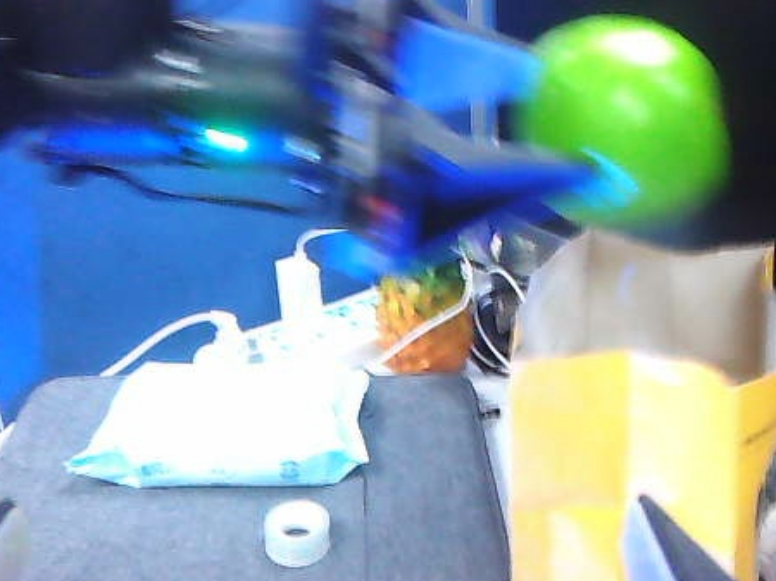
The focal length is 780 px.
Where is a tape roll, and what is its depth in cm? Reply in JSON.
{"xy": [295, 530], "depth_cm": 57.5}
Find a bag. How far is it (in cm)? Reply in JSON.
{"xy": [642, 431], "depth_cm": 29.6}
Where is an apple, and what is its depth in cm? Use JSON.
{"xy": [623, 118], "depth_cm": 29.1}
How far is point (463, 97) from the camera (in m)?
0.347
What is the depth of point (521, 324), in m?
0.336
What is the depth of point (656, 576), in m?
0.086
